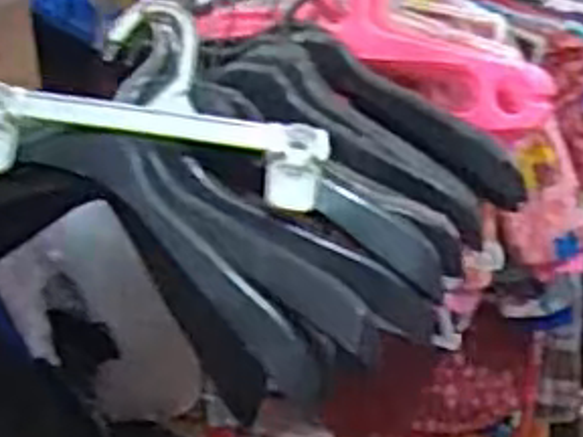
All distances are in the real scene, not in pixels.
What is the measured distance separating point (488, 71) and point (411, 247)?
0.310 meters

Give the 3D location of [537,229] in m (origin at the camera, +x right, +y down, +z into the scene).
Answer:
(0.250, 0.011, 1.190)

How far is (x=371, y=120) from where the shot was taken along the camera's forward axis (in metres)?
1.027

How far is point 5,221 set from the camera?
3.379 feet

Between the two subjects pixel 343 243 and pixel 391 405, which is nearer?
pixel 343 243

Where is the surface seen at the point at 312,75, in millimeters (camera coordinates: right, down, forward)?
(19, -128, 1039)

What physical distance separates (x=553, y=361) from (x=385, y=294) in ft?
2.218

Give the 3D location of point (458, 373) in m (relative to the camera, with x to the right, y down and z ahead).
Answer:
(0.199, 0.185, 1.390)

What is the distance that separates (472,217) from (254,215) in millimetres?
228

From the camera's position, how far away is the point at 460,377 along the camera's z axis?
138.9 cm

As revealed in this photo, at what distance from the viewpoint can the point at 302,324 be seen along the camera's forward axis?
77.9 centimetres

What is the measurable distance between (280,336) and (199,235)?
0.299 feet

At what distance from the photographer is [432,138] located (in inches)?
39.59

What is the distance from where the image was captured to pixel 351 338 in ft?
2.464

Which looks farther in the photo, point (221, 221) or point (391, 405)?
point (391, 405)

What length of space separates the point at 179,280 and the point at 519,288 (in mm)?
542

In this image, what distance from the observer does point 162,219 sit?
2.633ft

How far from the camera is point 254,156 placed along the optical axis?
83.1 cm

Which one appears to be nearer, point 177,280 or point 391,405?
point 177,280

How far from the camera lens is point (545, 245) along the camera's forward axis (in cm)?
119.9

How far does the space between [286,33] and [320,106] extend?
4.35 inches
